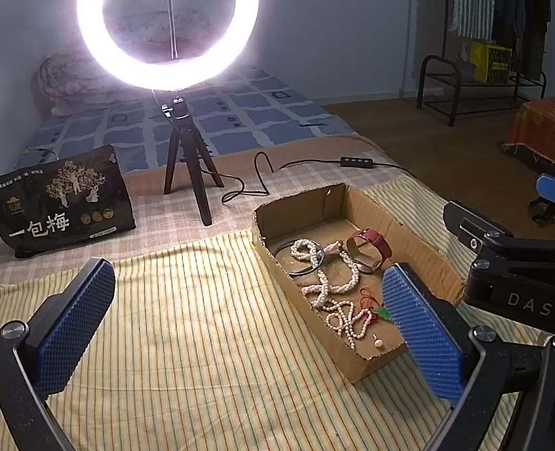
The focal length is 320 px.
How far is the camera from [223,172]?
64.9 cm

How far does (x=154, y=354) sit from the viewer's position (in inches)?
13.10

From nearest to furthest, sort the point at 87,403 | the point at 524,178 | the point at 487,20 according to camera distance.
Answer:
the point at 87,403 → the point at 524,178 → the point at 487,20

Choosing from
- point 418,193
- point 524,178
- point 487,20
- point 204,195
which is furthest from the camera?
point 487,20

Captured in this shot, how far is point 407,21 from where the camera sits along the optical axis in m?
1.793

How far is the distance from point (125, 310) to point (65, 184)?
21.2 centimetres

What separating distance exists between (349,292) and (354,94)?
1919 millimetres

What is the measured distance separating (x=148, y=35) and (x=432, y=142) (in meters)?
1.458

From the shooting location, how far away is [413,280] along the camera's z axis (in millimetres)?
98

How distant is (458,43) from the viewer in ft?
6.195

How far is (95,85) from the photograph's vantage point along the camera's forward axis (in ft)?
3.192

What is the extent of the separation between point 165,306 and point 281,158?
16.65 inches

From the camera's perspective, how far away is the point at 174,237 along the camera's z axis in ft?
1.607

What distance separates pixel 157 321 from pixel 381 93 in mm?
2193

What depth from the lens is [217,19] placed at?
0.383 meters

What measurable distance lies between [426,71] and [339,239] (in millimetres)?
2003

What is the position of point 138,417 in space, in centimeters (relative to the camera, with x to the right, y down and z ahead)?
(-13.3, 20.5, 27.1)

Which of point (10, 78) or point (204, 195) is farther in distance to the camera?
point (10, 78)

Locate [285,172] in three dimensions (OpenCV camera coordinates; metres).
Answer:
(0.017, -0.106, 0.649)

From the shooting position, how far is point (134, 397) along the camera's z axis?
288 mm

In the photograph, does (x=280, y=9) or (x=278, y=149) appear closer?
(x=278, y=149)

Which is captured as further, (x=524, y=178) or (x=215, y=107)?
(x=524, y=178)

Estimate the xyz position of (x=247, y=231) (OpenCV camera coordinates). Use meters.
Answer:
(-0.047, 0.009, 0.504)
